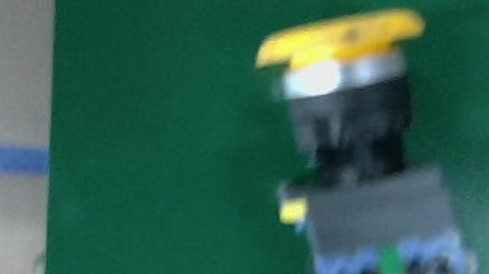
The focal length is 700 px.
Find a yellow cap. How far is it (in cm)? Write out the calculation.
Location: (369, 33)
Edge pixels: (257, 55), (423, 24)
Size in pixels = sqrt((423 - 257)^2 + (55 - 24)^2) = 169 px
Real size: about 4.1 cm
Distance = focal length * real size / size in pixels = 700 * 4.1 / 169 = 17.0 cm
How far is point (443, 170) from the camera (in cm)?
17.8
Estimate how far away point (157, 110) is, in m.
0.176
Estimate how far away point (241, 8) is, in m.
0.174
